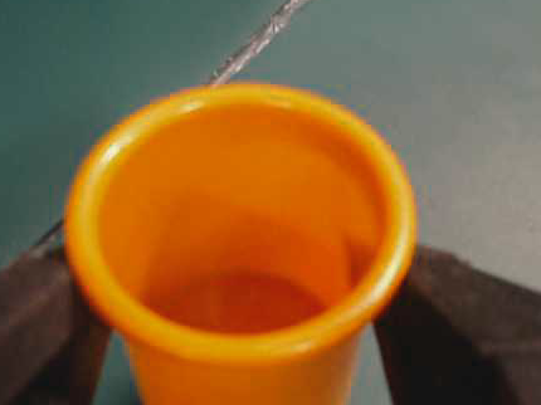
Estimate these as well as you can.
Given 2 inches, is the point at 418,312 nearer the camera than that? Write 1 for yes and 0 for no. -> 0
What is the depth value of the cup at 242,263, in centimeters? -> 16.8
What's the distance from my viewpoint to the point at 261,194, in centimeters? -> 15.7
